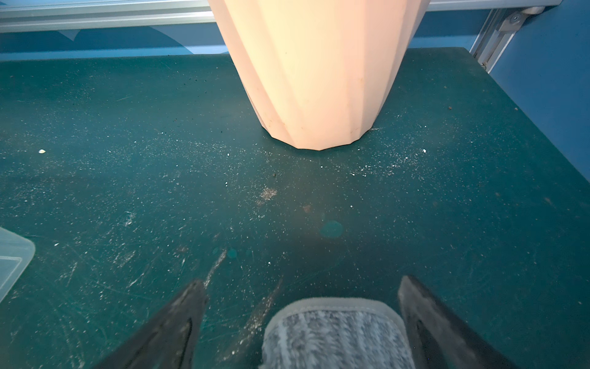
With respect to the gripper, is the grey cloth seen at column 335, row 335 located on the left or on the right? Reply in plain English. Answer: Pretty sure it's right.
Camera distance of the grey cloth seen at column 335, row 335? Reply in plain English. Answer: Estimated at 0.114 m.
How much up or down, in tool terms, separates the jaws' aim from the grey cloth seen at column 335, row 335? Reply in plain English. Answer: That's 0.037 m down, gripper frame.
